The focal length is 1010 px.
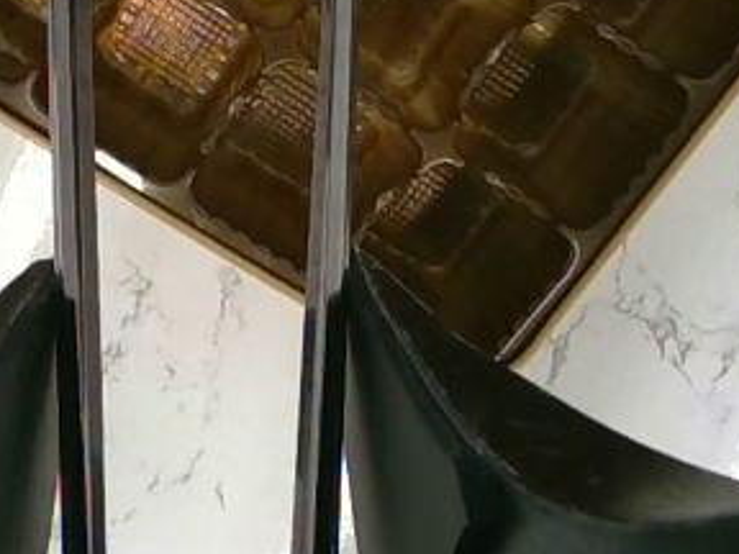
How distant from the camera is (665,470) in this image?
81mm

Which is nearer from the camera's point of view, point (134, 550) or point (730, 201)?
point (730, 201)

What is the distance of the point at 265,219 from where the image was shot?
0.252m

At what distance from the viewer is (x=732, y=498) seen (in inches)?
2.90

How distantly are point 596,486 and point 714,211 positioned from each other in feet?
0.813

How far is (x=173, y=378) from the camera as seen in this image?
0.309 metres

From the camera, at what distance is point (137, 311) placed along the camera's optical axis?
30.0cm

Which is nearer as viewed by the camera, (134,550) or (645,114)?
(645,114)

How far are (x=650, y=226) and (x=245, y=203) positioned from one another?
124 mm

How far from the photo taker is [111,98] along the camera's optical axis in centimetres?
25.3

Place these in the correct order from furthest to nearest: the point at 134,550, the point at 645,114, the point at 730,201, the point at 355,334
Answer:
1. the point at 134,550
2. the point at 730,201
3. the point at 645,114
4. the point at 355,334

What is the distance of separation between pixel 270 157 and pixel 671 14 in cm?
11.0

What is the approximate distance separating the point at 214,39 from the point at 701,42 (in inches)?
4.74

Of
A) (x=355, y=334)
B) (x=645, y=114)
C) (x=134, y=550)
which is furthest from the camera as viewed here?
(x=134, y=550)

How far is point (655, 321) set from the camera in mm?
317

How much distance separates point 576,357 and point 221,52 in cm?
14.1

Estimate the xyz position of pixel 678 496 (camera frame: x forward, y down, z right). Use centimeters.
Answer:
(7.2, 1.4, 2.0)

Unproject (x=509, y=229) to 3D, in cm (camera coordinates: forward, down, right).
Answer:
(26.8, -1.3, 3.5)

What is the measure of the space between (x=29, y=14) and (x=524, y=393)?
0.669ft

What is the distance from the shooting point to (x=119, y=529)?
1.074 feet

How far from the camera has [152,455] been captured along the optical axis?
0.318m

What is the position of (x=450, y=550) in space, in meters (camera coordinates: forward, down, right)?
(0.084, 0.021, 0.006)
